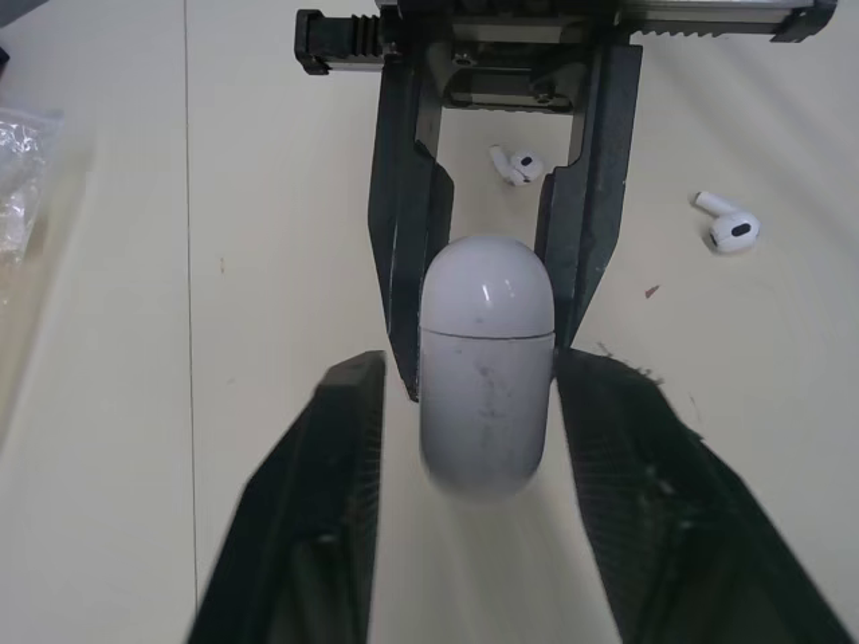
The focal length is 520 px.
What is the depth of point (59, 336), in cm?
33.5
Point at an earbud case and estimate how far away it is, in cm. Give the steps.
Location: (487, 416)
Edges: (483, 495), (489, 237)
Span in pixels = √((489 - 483)² + (495 - 237)²) = 258 px
Real span ≈ 4.4 cm
Depth = focal length · real span / span in pixels = 520 · 4.4 / 258 = 8.9 cm
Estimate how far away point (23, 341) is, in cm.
34.1
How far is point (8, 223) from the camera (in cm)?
36.5
